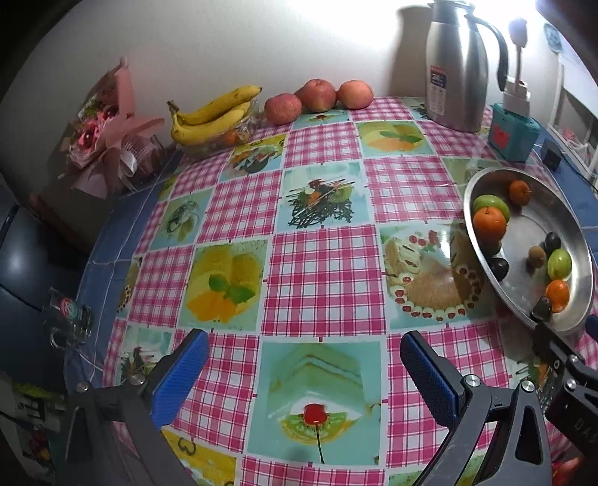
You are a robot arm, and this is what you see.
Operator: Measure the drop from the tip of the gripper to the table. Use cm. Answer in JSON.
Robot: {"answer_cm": 8.9}
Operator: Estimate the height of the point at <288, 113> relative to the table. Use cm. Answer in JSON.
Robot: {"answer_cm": 2.5}
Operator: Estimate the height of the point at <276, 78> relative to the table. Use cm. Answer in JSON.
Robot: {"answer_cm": 8.7}
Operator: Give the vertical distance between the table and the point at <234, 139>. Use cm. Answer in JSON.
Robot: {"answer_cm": 1.8}
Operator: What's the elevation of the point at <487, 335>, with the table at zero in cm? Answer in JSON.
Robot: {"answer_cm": 0.0}
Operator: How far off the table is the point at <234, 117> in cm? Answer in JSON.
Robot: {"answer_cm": 5.8}
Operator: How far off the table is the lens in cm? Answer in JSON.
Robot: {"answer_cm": 21.6}
